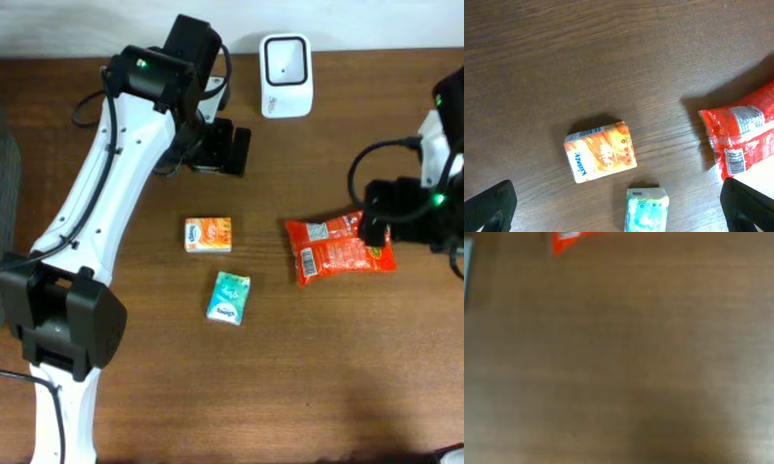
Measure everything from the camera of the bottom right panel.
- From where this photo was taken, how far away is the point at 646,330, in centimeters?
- It's roughly 37.5 centimeters from the lens.
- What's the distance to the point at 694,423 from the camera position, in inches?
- The depth is 15.6 inches.
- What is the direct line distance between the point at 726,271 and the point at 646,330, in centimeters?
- It's about 8.2 centimeters.
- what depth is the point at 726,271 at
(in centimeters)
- 35.0 centimeters.
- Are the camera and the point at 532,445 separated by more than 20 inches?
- no
